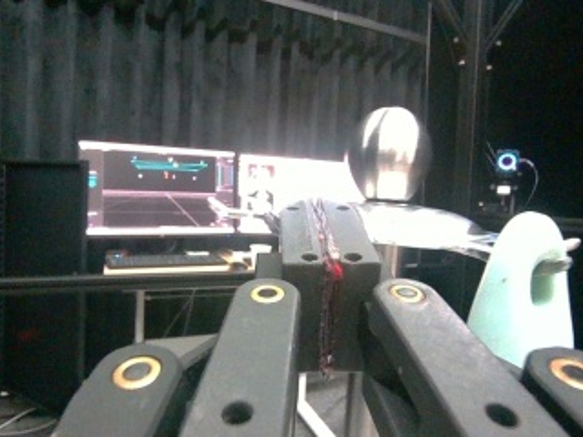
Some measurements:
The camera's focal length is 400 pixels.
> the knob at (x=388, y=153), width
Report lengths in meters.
Around 0.029 m.
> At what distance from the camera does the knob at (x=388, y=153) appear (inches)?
Around 5.6 in.
